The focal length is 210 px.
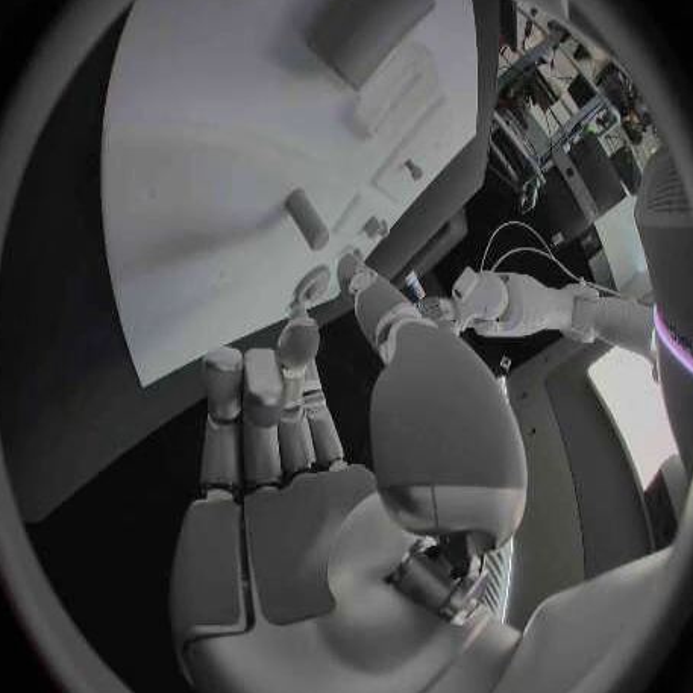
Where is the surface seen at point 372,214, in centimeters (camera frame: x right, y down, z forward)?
(3.6, -14.6, 25.8)

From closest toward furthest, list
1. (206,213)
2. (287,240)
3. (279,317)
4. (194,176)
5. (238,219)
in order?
(194,176), (206,213), (238,219), (287,240), (279,317)

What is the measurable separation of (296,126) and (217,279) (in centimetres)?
11.3

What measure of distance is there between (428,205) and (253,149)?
40.6 cm

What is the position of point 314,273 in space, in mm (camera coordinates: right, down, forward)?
(-44, -82, 276)

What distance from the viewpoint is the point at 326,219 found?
204mm

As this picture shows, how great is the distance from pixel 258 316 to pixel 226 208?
0.161 meters

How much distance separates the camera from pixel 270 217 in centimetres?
14.5

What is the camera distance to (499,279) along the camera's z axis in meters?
0.341

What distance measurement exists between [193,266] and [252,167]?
0.228 ft

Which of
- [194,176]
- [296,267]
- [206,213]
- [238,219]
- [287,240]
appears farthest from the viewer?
[296,267]

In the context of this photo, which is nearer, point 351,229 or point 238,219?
point 238,219

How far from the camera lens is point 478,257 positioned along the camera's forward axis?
7.579 feet

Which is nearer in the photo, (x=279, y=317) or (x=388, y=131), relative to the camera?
(x=388, y=131)

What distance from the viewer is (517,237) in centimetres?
182.7

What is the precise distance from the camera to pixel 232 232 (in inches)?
4.96

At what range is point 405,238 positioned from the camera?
1.592ft

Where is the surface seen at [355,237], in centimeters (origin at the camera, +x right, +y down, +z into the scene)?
(1.4, -13.0, 28.5)

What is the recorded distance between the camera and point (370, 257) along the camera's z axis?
1.359 ft

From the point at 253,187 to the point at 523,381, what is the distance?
2.912 meters

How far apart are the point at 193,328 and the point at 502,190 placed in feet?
10.267

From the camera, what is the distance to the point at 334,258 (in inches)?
11.52

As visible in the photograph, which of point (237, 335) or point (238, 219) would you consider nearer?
point (238, 219)
